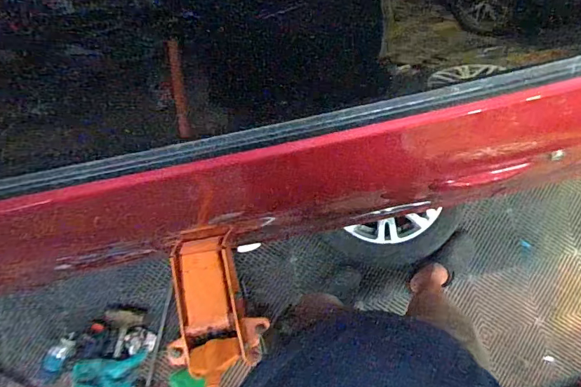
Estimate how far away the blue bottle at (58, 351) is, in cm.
127.7
